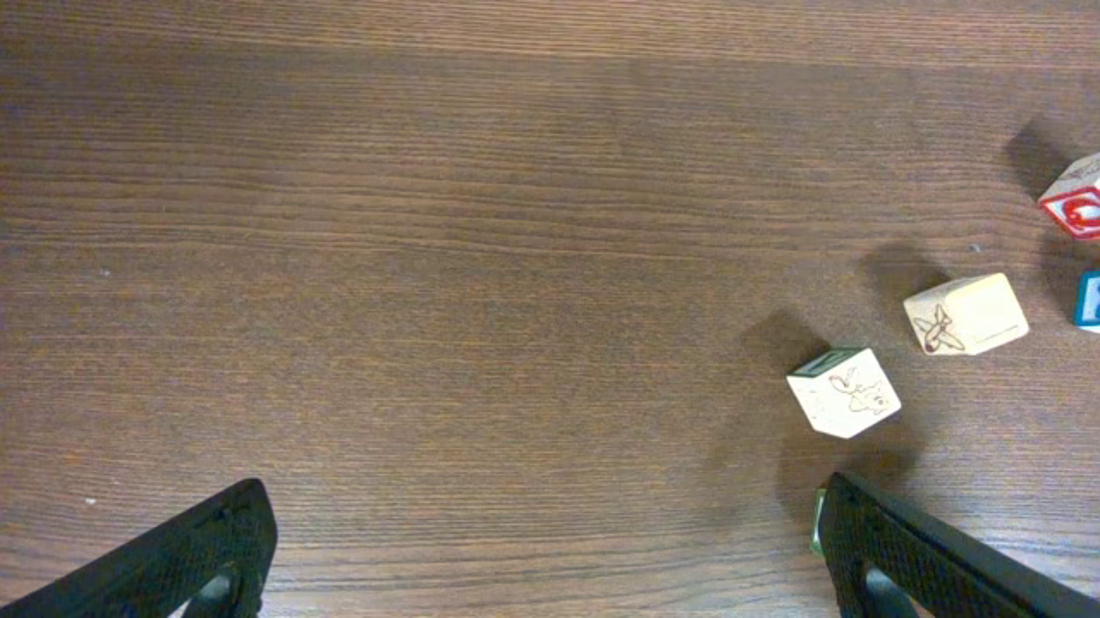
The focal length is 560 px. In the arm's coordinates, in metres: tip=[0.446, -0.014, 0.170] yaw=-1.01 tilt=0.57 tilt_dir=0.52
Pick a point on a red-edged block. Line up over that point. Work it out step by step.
Red-edged block: at (1071, 198)
Going straight down, the gripper lands at: (540, 420)
Offset right in the picture ≈ 0.262 m
Offset up in the picture ≈ 0.111 m
Picture right, in the arm's axes = (cos(yaw), sin(yaw)) = (cos(-1.01), sin(-1.01)) = (0.532, -0.847)
Picture up, in the arm's axes = (-sin(yaw), cos(yaw)) = (0.847, 0.532)
Move = offset right × picture right + offset up × picture up = 0.262 × (0.532, -0.847) + 0.111 × (0.847, 0.532) = (0.233, -0.163) m
New position = tip + move = (0.446, -0.014) + (0.233, -0.163) = (0.679, -0.177) m
Distance to move = √(0.233² + (-0.163)²) = 0.284 m
Lined up before moving (within 0.02 m)? 0.284 ≥ 0.02, so no
